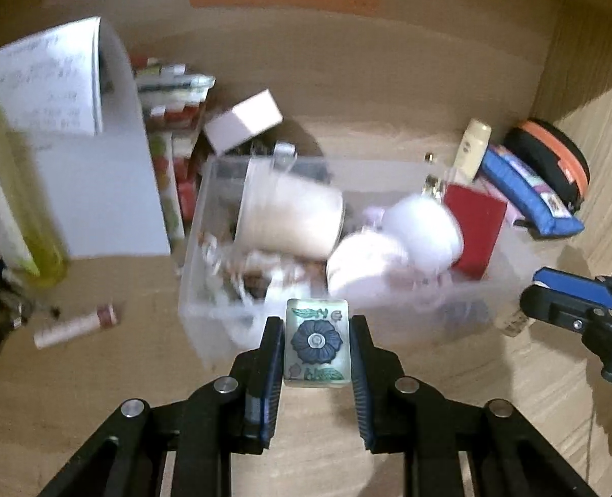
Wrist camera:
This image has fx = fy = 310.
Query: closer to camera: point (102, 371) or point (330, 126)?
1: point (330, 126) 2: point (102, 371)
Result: 2
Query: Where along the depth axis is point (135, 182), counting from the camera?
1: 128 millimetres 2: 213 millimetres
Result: 2
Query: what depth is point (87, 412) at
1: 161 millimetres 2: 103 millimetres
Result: 1
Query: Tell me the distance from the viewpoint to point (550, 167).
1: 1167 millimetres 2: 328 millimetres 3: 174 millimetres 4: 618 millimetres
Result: 2
